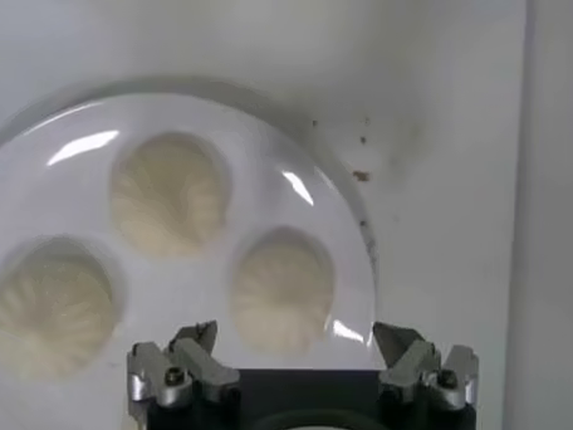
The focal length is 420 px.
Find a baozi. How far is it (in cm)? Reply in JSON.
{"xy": [282, 289], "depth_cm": 32.4}
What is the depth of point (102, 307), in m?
0.280
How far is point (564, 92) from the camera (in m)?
0.371
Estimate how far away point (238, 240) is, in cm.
31.7
